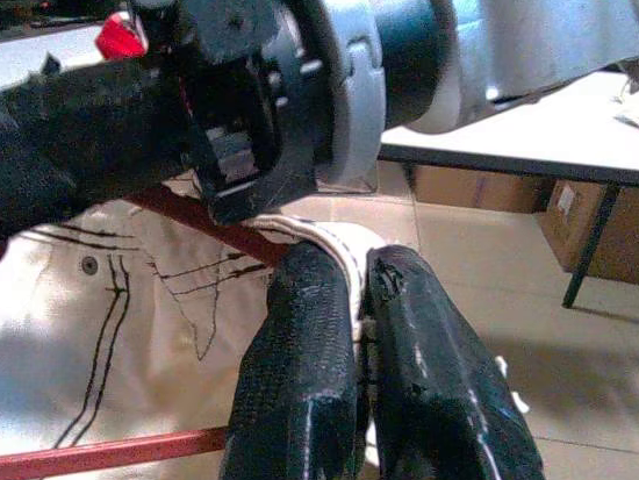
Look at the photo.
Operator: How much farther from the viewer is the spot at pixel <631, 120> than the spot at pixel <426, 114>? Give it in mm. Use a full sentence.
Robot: The distance from the camera to the spot at pixel <631, 120> exceeds that to the spot at pixel <426, 114> by 580 mm.
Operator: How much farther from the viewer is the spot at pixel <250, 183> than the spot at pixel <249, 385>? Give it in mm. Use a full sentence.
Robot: The distance from the camera to the spot at pixel <250, 183> exceeds that to the spot at pixel <249, 385> by 42 mm.
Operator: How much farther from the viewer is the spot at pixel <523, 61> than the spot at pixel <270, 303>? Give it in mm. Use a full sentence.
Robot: The distance from the camera to the spot at pixel <523, 61> exceeds that to the spot at pixel <270, 303> by 31 mm.
